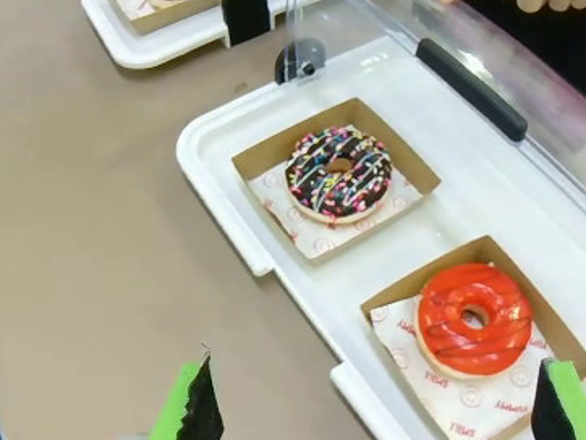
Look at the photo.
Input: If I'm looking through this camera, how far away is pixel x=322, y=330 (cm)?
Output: The range from the camera to pixel x=322, y=330 is 44.7cm.
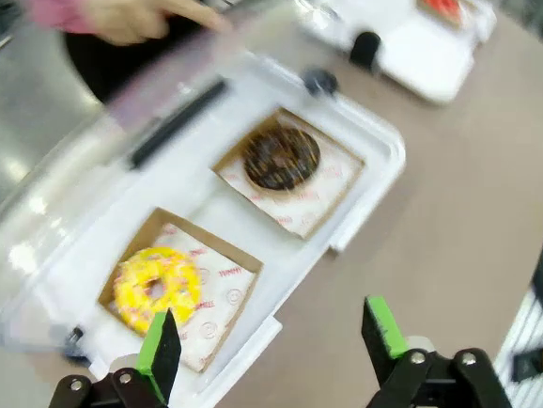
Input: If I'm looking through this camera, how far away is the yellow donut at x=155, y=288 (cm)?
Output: The range from the camera to the yellow donut at x=155, y=288 is 34.3cm.
